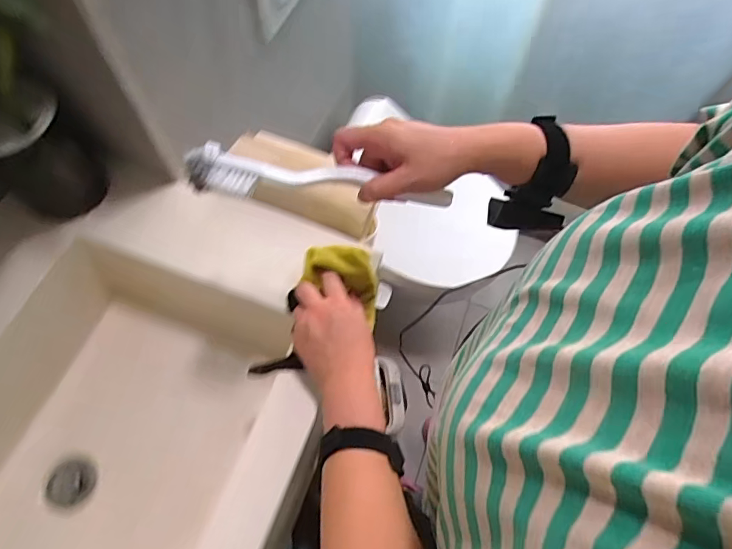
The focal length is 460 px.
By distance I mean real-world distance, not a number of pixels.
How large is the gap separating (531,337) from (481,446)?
0.070 m

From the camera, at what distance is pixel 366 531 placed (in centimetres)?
34.4

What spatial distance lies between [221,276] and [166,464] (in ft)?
0.901

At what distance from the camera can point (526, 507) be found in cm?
19.7

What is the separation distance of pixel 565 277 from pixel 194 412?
1.827 ft

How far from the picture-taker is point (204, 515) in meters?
0.591

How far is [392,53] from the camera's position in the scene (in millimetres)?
1464

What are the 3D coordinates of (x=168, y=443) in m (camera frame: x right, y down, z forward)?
(-0.275, 0.236, 0.636)

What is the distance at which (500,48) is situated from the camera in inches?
51.26

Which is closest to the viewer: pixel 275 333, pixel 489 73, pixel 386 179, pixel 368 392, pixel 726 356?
pixel 726 356

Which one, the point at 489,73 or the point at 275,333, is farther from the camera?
the point at 489,73

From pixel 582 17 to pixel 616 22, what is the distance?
0.074 m

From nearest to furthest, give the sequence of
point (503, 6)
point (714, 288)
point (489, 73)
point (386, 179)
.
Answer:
point (714, 288)
point (386, 179)
point (503, 6)
point (489, 73)

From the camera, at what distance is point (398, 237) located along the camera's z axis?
1.001m

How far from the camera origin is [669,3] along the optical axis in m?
0.928

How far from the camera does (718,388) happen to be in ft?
0.522

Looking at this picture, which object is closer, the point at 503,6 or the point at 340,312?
the point at 340,312

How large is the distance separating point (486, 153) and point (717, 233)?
22.4 cm

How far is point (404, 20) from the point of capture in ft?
4.332

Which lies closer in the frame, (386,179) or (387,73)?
(386,179)

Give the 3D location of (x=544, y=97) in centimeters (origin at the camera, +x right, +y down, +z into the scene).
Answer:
(51.8, -51.5, 132.9)

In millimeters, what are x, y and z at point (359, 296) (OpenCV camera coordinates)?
(-8, 26, 559)

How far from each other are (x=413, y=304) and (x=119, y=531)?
91.7 centimetres
